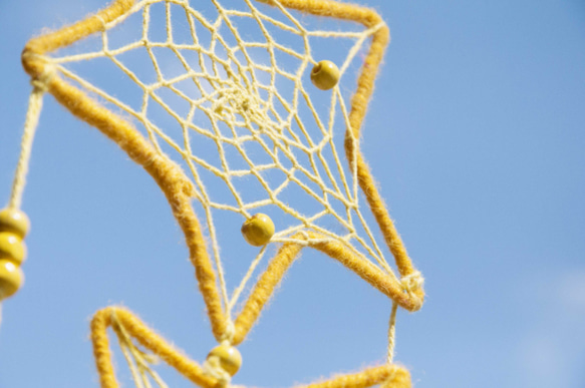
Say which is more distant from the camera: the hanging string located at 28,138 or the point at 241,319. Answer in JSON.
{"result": "point at 241,319"}

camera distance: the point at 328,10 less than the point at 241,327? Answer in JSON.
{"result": false}

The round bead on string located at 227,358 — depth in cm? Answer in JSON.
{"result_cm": 25.8}

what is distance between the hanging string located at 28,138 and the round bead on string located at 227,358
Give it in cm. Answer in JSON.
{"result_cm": 8.5}

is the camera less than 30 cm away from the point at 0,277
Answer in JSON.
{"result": true}

